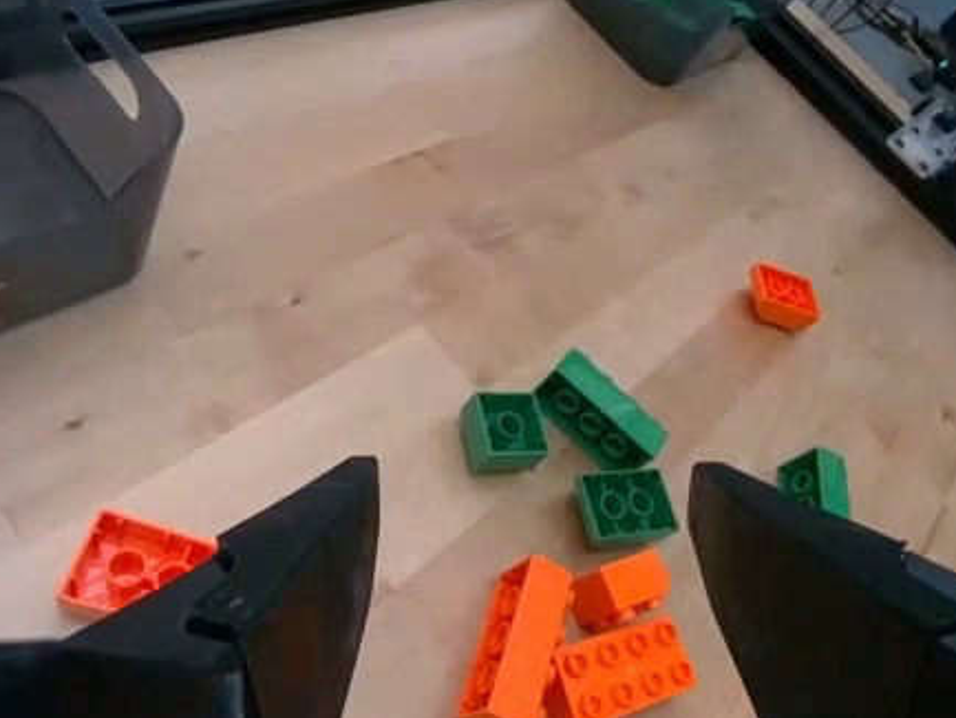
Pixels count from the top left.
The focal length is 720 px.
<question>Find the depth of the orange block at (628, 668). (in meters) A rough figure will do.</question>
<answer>approximately 0.30 m</answer>
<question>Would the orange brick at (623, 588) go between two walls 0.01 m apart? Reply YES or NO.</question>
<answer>NO</answer>
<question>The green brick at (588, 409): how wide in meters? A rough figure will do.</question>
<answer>approximately 0.04 m</answer>
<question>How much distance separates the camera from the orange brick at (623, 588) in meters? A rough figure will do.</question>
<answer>approximately 0.30 m</answer>
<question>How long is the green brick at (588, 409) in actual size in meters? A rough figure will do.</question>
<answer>approximately 0.06 m</answer>
